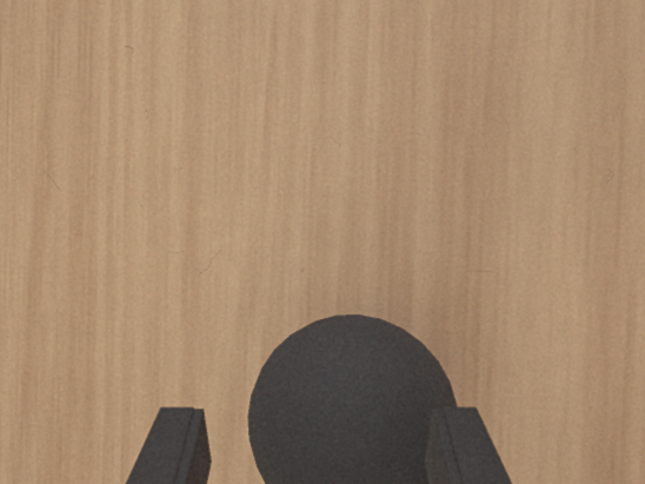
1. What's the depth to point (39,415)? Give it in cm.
15.5 cm
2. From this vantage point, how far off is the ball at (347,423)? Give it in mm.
91 mm
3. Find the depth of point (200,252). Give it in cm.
14.3 cm
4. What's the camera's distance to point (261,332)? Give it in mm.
139 mm
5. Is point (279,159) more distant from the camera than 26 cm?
no
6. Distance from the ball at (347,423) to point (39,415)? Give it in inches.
4.3 in
